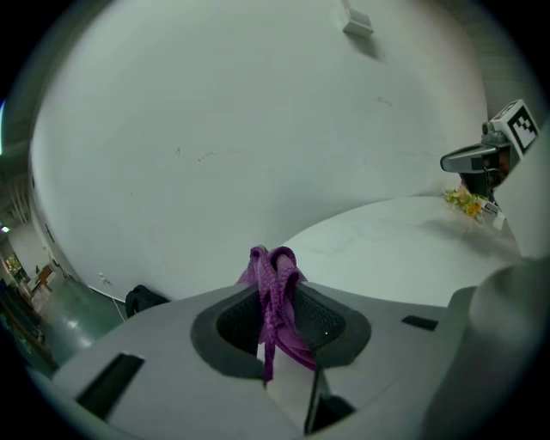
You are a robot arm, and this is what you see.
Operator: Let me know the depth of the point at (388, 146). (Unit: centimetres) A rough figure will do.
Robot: approximately 29 cm
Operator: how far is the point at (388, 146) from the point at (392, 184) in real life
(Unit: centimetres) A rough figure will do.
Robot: approximately 13 cm
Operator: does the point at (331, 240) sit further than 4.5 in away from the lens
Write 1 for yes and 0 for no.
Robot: 1
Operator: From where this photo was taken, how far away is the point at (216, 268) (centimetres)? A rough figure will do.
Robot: approximately 44 cm
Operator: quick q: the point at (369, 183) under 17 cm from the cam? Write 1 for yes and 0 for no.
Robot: 0
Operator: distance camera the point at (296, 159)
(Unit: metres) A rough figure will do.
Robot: approximately 0.30 m
